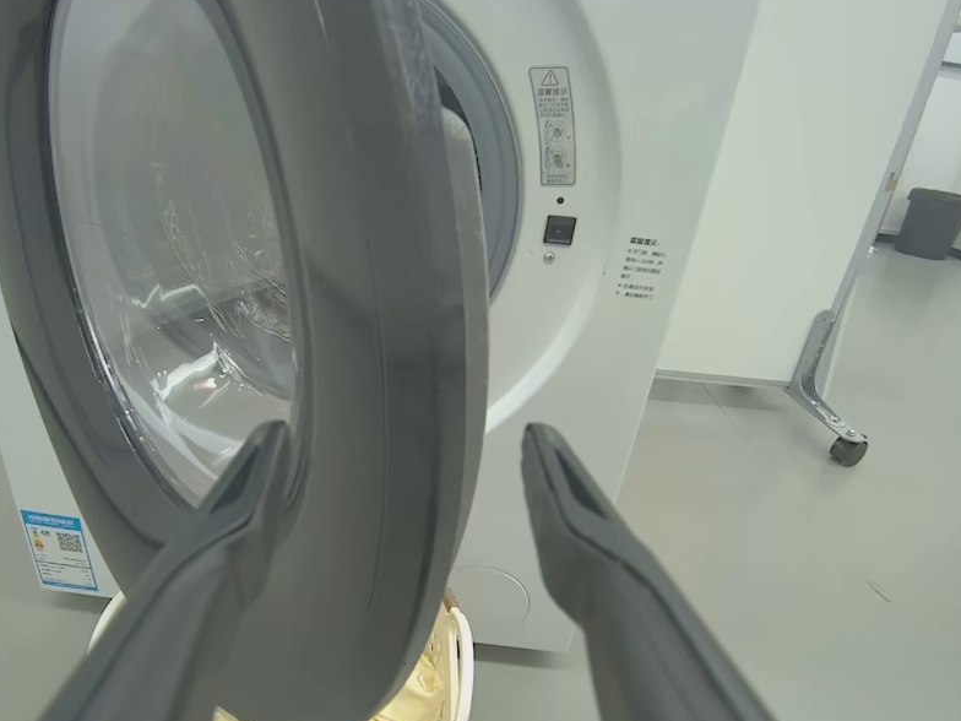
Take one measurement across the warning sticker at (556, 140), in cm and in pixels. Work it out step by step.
Actual span ≈ 7.9 cm
Opposite edges: (548, 67), (561, 184)
Span in pixels = √((561 − 548)² + (184 − 67)²) = 118 px
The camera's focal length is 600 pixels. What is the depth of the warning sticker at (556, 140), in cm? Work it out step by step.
Distance = focal length × actual span / span in pixels = 600 × 7.9 / 118 = 40.2 cm
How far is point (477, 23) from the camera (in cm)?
39.8
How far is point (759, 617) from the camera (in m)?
0.732
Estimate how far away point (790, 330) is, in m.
1.159
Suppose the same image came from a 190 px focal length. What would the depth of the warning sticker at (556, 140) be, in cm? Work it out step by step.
Distance = focal length × actual span / span in pixels = 190 × 7.9 / 118 = 12.7 cm
